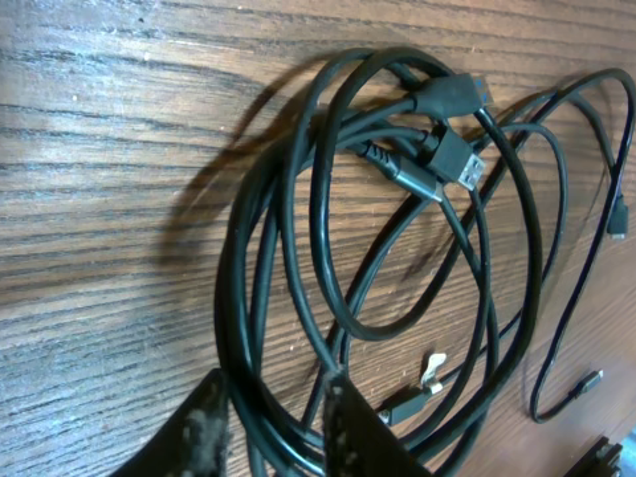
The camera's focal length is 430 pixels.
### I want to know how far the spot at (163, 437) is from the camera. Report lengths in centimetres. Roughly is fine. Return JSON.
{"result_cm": 6}

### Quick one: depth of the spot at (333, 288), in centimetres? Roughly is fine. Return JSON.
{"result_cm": 13}

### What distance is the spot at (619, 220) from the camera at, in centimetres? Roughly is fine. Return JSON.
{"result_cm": 34}

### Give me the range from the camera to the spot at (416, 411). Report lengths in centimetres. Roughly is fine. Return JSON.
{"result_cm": 23}

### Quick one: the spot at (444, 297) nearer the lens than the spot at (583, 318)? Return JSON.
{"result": true}

